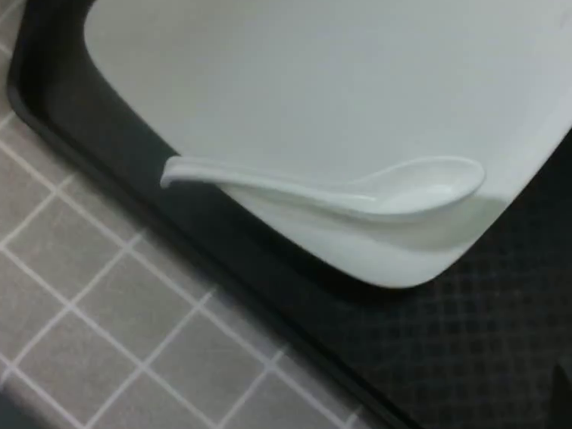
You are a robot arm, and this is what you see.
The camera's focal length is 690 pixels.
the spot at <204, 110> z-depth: 38.4 centimetres
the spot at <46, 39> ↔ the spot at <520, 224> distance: 27.4 centimetres
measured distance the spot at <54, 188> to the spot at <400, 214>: 18.0 centimetres
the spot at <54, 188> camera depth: 37.7 centimetres
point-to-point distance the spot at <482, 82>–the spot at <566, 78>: 4.7 centimetres
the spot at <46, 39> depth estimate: 39.0 centimetres
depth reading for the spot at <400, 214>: 34.8 centimetres
